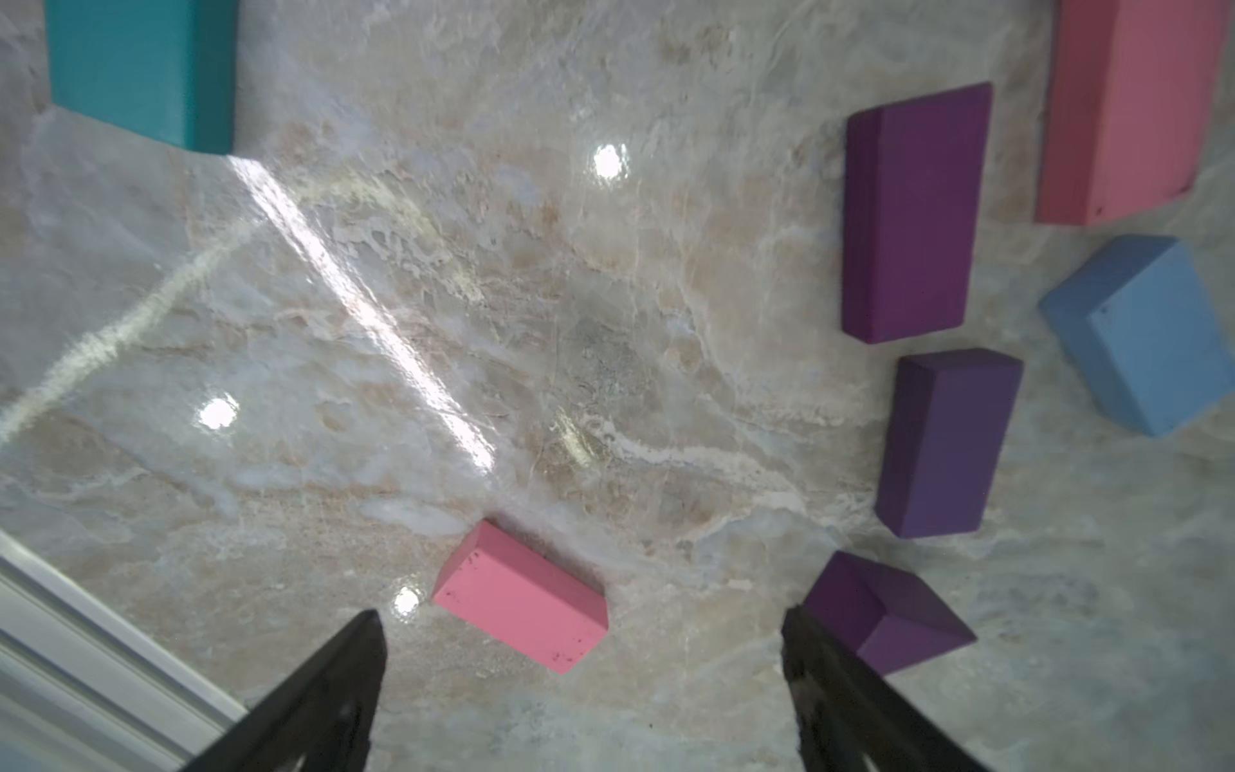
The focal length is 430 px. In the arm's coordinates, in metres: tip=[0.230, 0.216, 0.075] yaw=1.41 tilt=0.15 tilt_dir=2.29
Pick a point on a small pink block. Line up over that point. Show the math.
Small pink block: at (499, 588)
Going straight down, the gripper lands at: (576, 470)
Error right in the picture ≈ -0.029 m
Error up in the picture ≈ -0.036 m
Picture right, in the arm's axes = (cos(yaw), sin(yaw)) = (cos(1.41), sin(1.41)) = (0.160, 0.987)
Picture up, in the arm's axes = (-sin(yaw), cos(yaw)) = (-0.987, 0.160)
Move = error right × picture right + error up × picture up = -0.029 × (0.160, 0.987) + (-0.036) × (-0.987, 0.160) = (0.031, -0.034) m
New position = tip + move = (0.230, 0.216) + (0.031, -0.034) = (0.261, 0.182) m
Length of the move = √(0.031² + (-0.034)²) = 0.046 m
Lined up to begin with (within 0.02 m)? 0.046 ≥ 0.02, so no
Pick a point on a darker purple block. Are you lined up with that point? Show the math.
Darker purple block: at (877, 606)
Going straight down, the gripper lands at: (576, 470)
Error right in the picture ≈ 0.108 m
Error up in the picture ≈ -0.043 m
Picture right, in the arm's axes = (cos(yaw), sin(yaw)) = (cos(1.41), sin(1.41)) = (0.160, 0.987)
Picture up, in the arm's axes = (-sin(yaw), cos(yaw)) = (-0.987, 0.160)
Move = error right × picture right + error up × picture up = 0.108 × (0.160, 0.987) + (-0.043) × (-0.987, 0.160) = (0.060, 0.100) m
New position = tip + move = (0.230, 0.216) + (0.060, 0.100) = (0.290, 0.316) m
Length of the move = √(0.060² + 0.100²) = 0.117 m
Lined up (within 0.02 m)? 0.117 ≥ 0.02, so no
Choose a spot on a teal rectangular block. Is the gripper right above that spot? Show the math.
Teal rectangular block: at (143, 57)
Going straight down, the gripper lands at: (576, 470)
Error right in the picture ≈ -0.097 m
Error up in the picture ≈ 0.112 m
Picture right, in the arm's axes = (cos(yaw), sin(yaw)) = (cos(1.41), sin(1.41)) = (0.160, 0.987)
Picture up, in the arm's axes = (-sin(yaw), cos(yaw)) = (-0.987, 0.160)
Move = error right × picture right + error up × picture up = -0.097 × (0.160, 0.987) + 0.112 × (-0.987, 0.160) = (-0.126, -0.078) m
New position = tip + move = (0.230, 0.216) + (-0.126, -0.078) = (0.104, 0.138) m
Length of the move = √((-0.126)² + (-0.078)²) = 0.148 m
Lined up (within 0.02 m)? 0.148 ≥ 0.02, so no
